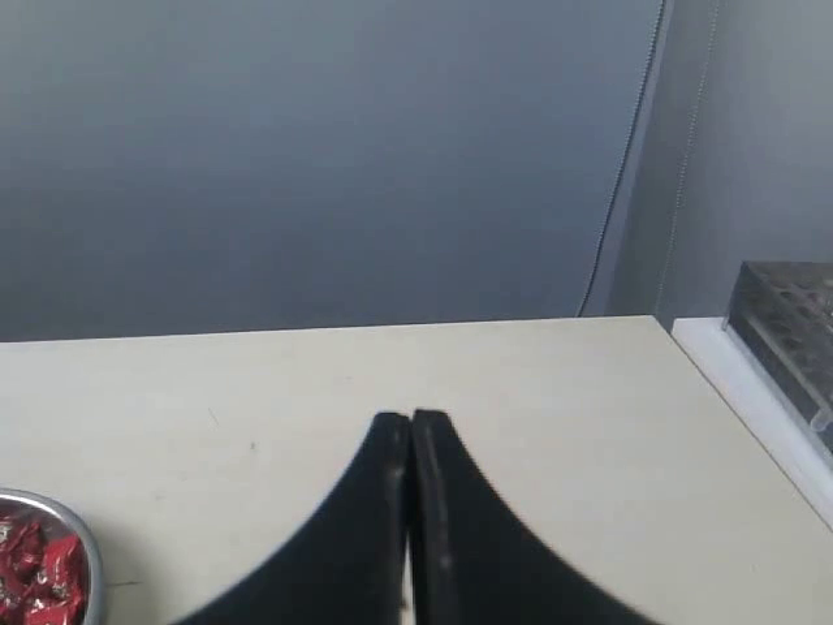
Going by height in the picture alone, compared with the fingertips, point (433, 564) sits lower.
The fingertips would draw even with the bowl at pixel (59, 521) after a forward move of 25.6 centimeters.
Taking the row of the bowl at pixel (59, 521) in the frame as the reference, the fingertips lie above it.
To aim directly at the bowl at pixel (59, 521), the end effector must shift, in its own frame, down.
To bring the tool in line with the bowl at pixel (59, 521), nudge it left.
